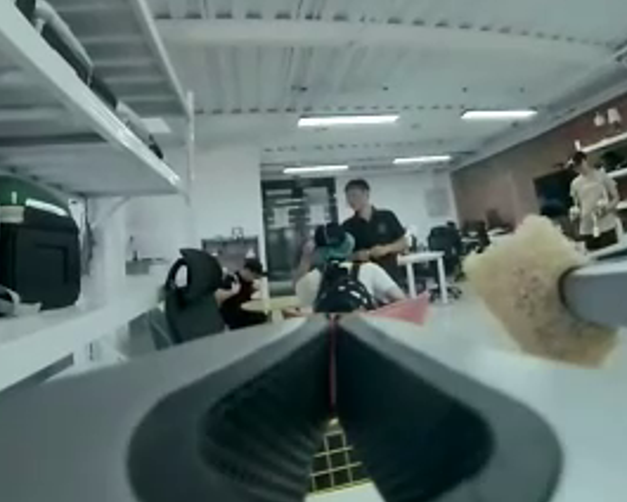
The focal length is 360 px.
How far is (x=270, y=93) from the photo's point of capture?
3.825 meters

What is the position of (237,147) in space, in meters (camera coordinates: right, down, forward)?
(-1.168, -1.515, 5.237)

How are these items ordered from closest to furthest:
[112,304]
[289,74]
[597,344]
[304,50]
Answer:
[597,344] → [112,304] → [304,50] → [289,74]

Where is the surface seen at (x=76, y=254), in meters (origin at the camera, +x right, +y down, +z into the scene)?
(-0.532, 0.032, 0.758)

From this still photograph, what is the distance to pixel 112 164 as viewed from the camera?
105.2cm

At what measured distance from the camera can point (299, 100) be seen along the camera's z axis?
13.463 ft

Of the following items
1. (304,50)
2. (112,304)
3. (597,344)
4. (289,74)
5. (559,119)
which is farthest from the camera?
(559,119)

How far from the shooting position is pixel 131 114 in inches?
47.05

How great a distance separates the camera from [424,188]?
18.514ft

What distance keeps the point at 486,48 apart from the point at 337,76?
1601 mm

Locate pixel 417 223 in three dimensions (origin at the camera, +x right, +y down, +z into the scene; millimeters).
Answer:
(1657, -392, 5640)

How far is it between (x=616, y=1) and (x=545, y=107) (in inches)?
101.12

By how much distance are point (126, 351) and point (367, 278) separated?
1319 mm

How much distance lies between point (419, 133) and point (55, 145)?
499.0 centimetres

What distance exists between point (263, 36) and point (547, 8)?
8.589 feet

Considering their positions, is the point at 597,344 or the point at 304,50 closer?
the point at 597,344

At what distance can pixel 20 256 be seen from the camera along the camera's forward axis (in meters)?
0.558

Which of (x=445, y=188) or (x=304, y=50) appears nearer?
(x=304, y=50)

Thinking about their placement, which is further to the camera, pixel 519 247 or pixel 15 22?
pixel 15 22

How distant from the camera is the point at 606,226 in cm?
295.0

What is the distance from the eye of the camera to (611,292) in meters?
0.134

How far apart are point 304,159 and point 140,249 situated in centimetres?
270.3

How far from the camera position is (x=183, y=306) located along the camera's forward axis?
1.088 meters
